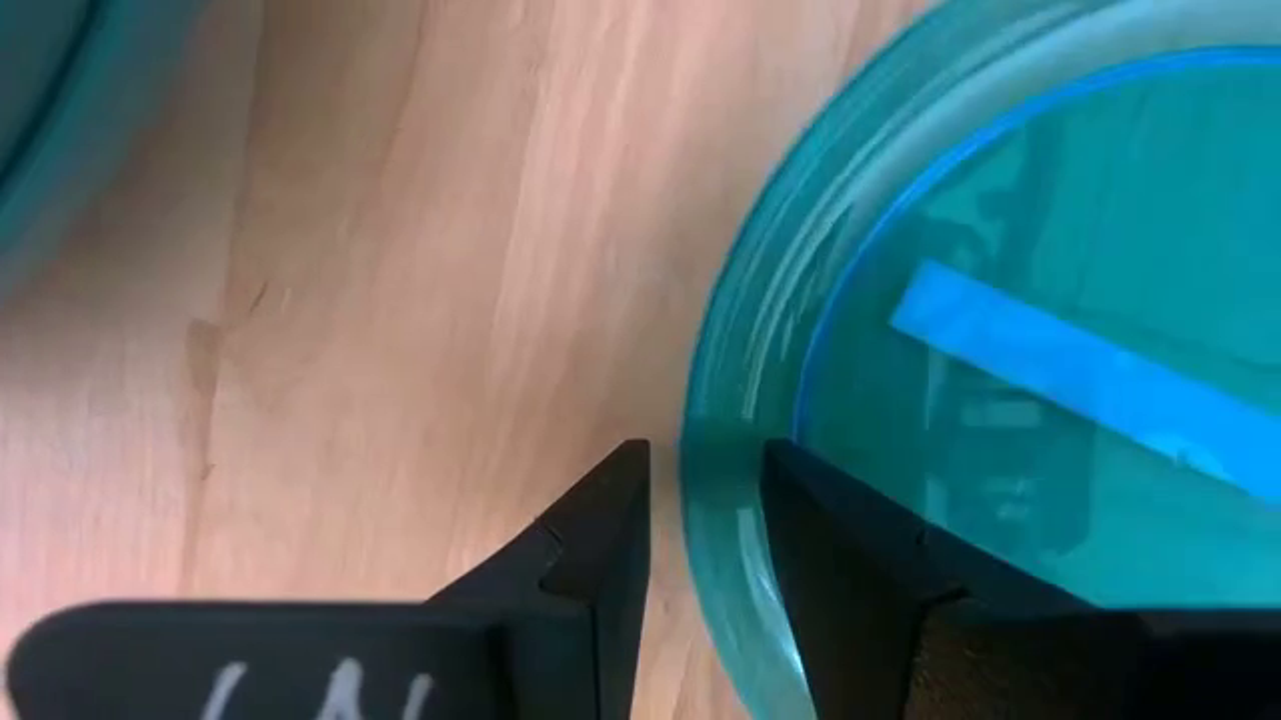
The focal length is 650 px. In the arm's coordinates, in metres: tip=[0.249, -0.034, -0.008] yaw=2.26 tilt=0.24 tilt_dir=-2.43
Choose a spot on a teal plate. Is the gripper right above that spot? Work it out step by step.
Teal plate: at (1033, 171)
Going straight down, the gripper lands at: (705, 478)
Error right in the picture ≈ 0.051 m
Error up in the picture ≈ 0.050 m
Picture right, in the arm's axes = (cos(yaw), sin(yaw)) = (cos(2.26), sin(2.26)) = (-0.636, 0.772)
Picture up, in the arm's axes = (-sin(yaw), cos(yaw)) = (-0.772, -0.636)
Move = error right · picture right + error up · picture up = 0.051 · (-0.636, 0.772) + 0.050 · (-0.772, -0.636) = (-0.071, 0.008) m
Goal = tip + move = (0.249, -0.034) + (-0.071, 0.008) = (0.178, -0.026) m
Length of the move = √((-0.071)² + 0.008²) = 0.071 m
Lined up (within 0.02 m)? 0.071 ≥ 0.02, so no
